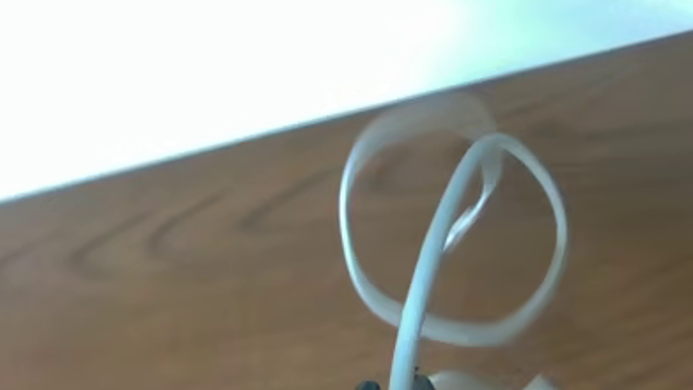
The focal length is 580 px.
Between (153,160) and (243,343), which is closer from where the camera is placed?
(243,343)

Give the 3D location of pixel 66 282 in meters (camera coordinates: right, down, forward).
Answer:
(-0.291, 0.092, 0.609)

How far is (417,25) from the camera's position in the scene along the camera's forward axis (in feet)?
1.648

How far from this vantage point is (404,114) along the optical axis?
58.8 cm

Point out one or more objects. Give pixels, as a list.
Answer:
- white cable (424, 286)

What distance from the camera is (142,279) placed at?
0.583 metres

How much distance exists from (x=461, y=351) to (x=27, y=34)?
0.437 meters

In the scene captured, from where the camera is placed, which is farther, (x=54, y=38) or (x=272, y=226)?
(x=272, y=226)

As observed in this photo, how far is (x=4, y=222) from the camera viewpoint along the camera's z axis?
68.1 centimetres

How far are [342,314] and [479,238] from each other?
13.7 cm

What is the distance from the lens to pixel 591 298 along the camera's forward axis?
0.445 meters

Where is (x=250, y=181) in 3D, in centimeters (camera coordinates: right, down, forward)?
(-9.8, -1.3, 60.4)

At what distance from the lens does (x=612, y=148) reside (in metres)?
0.503

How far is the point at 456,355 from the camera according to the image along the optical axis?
1.490 feet

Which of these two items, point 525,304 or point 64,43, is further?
point 64,43

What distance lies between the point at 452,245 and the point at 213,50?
268 mm

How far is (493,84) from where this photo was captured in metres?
0.574

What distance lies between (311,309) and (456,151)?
0.201 metres
